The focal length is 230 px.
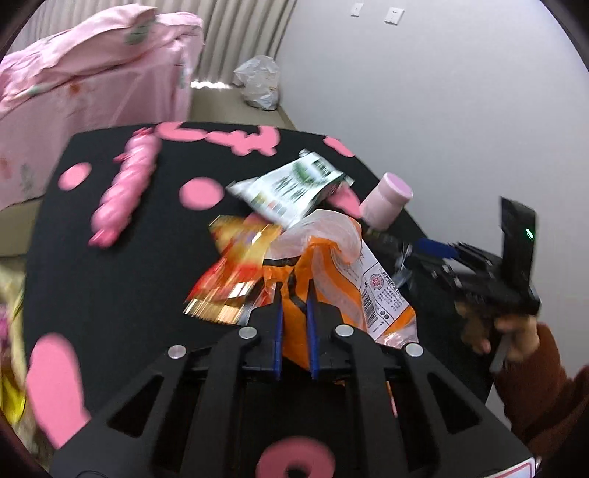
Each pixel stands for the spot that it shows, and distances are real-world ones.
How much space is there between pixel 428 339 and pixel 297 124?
144.0cm

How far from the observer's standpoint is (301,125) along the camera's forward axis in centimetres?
132.7

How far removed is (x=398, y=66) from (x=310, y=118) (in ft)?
2.245

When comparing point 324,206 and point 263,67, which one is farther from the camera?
point 263,67

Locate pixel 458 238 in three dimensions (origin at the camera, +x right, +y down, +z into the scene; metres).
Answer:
(0.495, 0.009, 0.539)

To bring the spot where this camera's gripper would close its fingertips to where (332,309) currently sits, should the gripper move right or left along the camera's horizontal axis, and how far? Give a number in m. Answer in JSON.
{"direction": "right", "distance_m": 0.018}

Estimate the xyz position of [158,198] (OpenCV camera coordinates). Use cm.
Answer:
(-13.3, -3.7, 19.4)

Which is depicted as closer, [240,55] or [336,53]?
[336,53]

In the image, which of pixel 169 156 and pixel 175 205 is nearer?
pixel 175 205

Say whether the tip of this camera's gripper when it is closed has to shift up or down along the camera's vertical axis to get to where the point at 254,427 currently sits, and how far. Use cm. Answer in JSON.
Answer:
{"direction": "down", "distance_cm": 9.1}

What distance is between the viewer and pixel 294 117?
4.587 ft

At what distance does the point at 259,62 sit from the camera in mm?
1341

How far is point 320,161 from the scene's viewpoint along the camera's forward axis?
0.980ft

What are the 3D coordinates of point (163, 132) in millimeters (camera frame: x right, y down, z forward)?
(-185, -147, 263)

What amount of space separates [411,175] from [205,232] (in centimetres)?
71.9

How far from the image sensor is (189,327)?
137mm

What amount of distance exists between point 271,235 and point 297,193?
6.9cm

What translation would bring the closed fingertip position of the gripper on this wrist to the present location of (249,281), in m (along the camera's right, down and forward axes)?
(-0.031, -0.001, 0.030)

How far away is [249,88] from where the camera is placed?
4.683ft

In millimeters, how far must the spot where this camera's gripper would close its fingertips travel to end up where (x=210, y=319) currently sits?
65

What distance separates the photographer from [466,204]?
1.656 feet

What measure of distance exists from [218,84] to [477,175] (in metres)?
2.141

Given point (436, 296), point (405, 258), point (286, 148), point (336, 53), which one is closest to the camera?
point (405, 258)

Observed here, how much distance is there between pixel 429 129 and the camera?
1.882ft

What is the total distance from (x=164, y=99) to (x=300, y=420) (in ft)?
1.739

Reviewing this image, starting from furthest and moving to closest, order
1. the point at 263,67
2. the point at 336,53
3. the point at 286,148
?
1. the point at 263,67
2. the point at 336,53
3. the point at 286,148

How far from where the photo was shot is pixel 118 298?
4.89 inches
